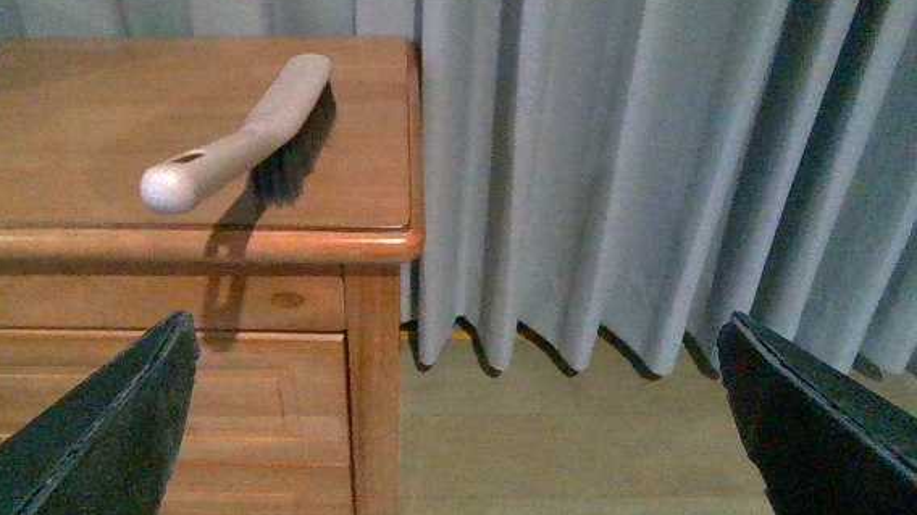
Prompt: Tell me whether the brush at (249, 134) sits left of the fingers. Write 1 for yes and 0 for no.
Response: 1

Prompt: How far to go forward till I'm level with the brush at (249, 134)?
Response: About 27.6 cm.

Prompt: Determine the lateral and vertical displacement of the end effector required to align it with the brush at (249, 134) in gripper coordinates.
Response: Left: 10.0 cm / down: 9.4 cm.

